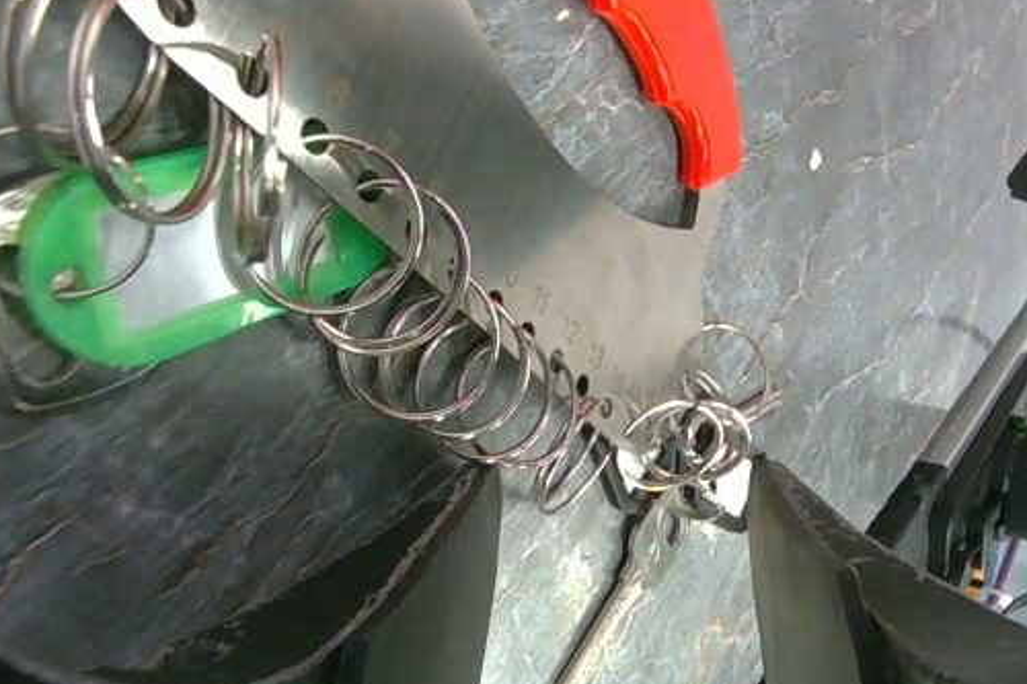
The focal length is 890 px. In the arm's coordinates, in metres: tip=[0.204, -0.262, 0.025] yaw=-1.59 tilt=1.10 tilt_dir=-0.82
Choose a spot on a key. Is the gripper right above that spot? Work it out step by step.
Key: pixel (652, 528)
Where the gripper would land: (530, 461)
Offset right in the image ≈ 0.044 m
Offset up in the image ≈ -0.027 m
Image right, in the arm's axes = (cos(yaw), sin(yaw)) = (cos(-1.59), sin(-1.59)) = (-0.019, -1.000)
Image up, in the arm's axes = (-sin(yaw), cos(yaw)) = (1.000, -0.019)
Move = offset right × image right + offset up × image up = 0.044 × (-0.019, -1.000) + (-0.027) × (1.000, -0.019) = (-0.028, -0.043) m
Target = tip + move = (0.204, -0.262) + (-0.028, -0.043) = (0.176, -0.305) m
Length of the move = √((-0.028)² + (-0.043)²) = 0.051 m
Lined up (within 0.02 m)? 0.051 ≥ 0.02, so no
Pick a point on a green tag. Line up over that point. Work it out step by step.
Green tag: pixel (179, 307)
Where the gripper would land: (530, 461)
Offset right in the image ≈ -0.064 m
Offset up in the image ≈ 0.036 m
Image right, in the arm's axes = (cos(yaw), sin(yaw)) = (cos(-1.59), sin(-1.59)) = (-0.019, -1.000)
Image up, in the arm's axes = (-sin(yaw), cos(yaw)) = (1.000, -0.019)
Move = offset right × image right + offset up × image up = -0.064 × (-0.019, -1.000) + 0.036 × (1.000, -0.019) = (0.037, 0.063) m
Target = tip + move = (0.204, -0.262) + (0.037, 0.063) = (0.241, -0.199) m
Length of the move = √(0.037² + 0.063²) = 0.073 m
Lined up to begin with (within 0.02 m)? 0.073 ≥ 0.02, so no
